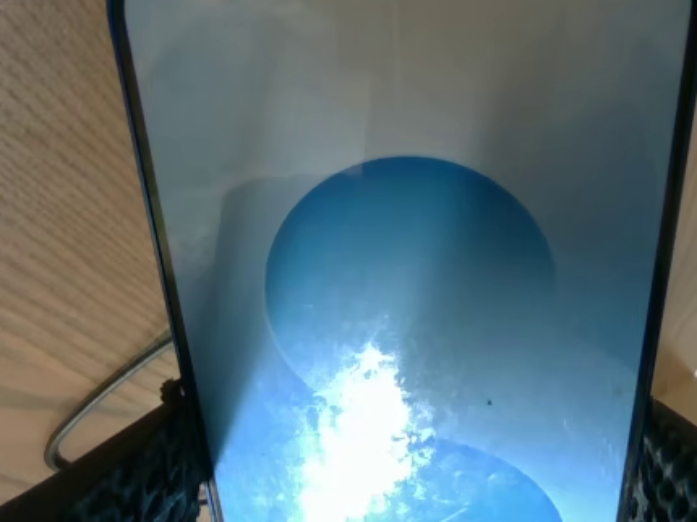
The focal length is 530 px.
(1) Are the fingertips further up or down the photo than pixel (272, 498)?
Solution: up
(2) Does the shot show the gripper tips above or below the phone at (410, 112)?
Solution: below
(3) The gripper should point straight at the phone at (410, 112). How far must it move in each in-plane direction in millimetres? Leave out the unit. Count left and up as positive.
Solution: [0, 57]
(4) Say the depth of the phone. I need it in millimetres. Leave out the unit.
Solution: 69
